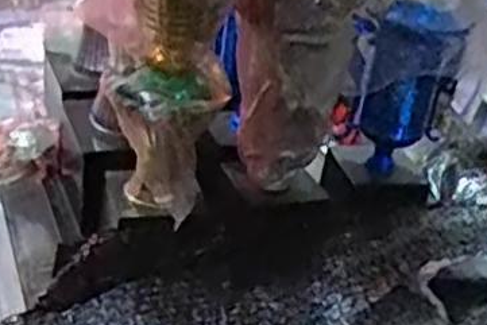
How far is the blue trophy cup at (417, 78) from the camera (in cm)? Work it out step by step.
Edge pixels: (419, 0), (377, 178)
Real size: about 16.2 cm
Apparent size = sqrt((419 - 377)^2 + (178 - 0)^2) = 183 px
Focal length: about 870 px
Distance = focal length * real size / apparent size = 870 * 16.2 / 183 = 77.0 cm
